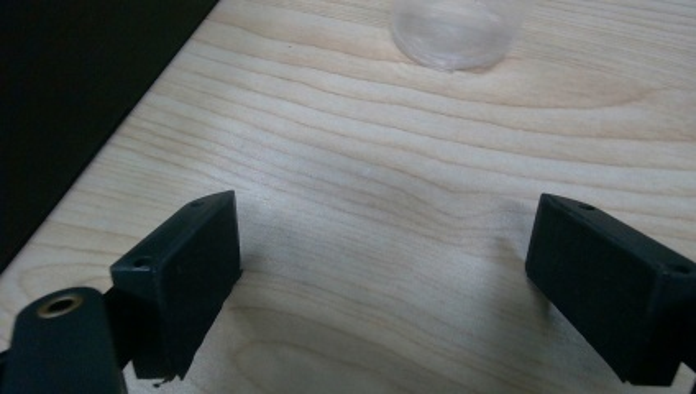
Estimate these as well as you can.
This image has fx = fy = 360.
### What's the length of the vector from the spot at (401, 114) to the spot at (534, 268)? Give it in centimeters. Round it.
6 centimeters

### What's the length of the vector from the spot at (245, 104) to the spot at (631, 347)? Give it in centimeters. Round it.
12 centimeters

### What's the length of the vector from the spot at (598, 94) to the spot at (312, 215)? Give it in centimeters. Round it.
11 centimeters

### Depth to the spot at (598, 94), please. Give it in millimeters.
129 millimeters

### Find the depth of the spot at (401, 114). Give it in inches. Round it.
5 inches

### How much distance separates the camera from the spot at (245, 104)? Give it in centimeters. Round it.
13 centimeters

